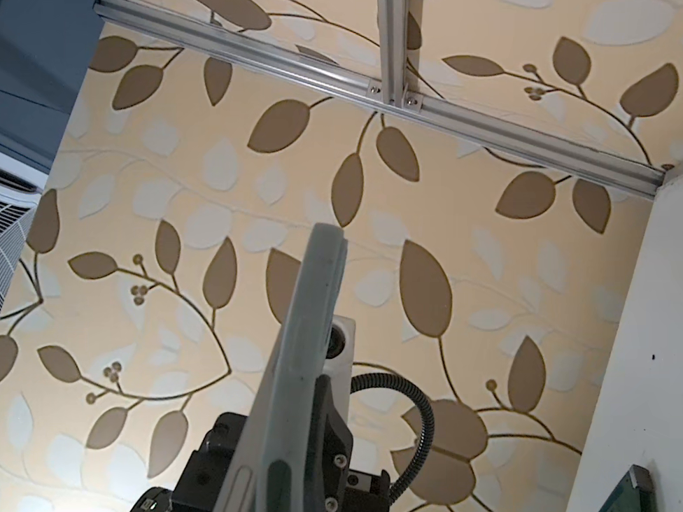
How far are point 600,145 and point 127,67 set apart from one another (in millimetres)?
786

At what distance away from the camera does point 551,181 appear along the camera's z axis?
75.6 centimetres

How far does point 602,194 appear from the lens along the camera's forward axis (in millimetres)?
744

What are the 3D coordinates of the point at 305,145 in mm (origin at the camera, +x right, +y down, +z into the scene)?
(-54, -167, 812)

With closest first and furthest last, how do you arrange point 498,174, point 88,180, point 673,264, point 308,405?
point 308,405 → point 673,264 → point 498,174 → point 88,180

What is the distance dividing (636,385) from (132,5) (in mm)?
940

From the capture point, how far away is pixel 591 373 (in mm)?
699

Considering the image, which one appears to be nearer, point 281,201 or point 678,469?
point 678,469

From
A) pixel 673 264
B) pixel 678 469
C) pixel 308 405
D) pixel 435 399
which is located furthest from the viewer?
pixel 435 399

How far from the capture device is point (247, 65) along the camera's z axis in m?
0.843

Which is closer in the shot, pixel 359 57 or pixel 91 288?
pixel 359 57

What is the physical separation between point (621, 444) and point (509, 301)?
0.261 meters

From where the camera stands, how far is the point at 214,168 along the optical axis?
82.3 cm

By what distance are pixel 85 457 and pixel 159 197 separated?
1.371 ft

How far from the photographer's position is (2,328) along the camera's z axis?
0.818m

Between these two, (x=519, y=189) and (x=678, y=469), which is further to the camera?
(x=519, y=189)

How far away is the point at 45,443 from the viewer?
0.779 m

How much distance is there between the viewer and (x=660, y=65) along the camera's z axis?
1.682 ft

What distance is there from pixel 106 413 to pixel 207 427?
17.1 cm

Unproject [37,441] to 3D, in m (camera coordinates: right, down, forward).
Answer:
(-0.495, 0.289, 0.781)

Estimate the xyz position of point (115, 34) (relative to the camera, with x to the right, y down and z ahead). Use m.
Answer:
(-0.383, -0.350, 0.884)

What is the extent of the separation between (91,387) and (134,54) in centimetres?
53.4

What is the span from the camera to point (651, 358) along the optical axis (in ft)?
1.720
